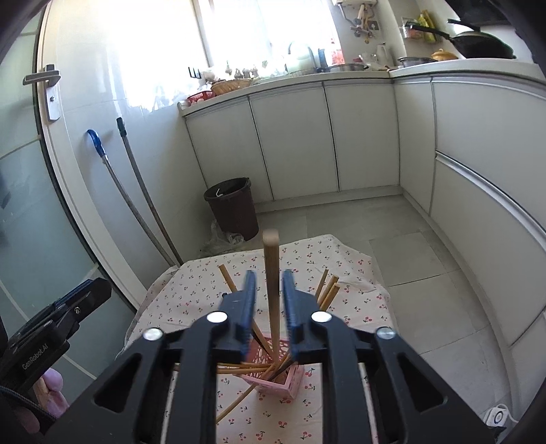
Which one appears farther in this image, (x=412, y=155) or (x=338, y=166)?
(x=338, y=166)

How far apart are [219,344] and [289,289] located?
0.045 metres

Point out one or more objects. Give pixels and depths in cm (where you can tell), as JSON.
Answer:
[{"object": "wooden chopstick", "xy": [271, 273], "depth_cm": 10.8}, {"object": "power strip", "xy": [498, 417]}, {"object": "holder", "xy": [285, 381]}]

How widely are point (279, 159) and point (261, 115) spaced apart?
0.273m

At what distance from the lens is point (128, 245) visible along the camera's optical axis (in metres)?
0.616

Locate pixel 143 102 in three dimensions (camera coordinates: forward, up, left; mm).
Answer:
(712, 566, 579)

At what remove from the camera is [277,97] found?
3.136ft

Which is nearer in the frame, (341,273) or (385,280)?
(341,273)

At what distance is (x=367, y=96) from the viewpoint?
875mm

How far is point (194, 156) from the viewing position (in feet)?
3.816

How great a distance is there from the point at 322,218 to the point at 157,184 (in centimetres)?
88.3

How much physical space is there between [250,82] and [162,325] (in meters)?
1.305

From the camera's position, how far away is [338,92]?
2.938ft

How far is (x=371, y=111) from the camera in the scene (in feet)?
3.011

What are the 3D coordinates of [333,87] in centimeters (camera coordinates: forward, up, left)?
(88.5, 71.8, -33.1)

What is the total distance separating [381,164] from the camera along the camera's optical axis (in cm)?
107.8

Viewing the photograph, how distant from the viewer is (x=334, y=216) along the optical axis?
116.1 cm

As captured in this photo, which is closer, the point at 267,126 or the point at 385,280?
the point at 385,280
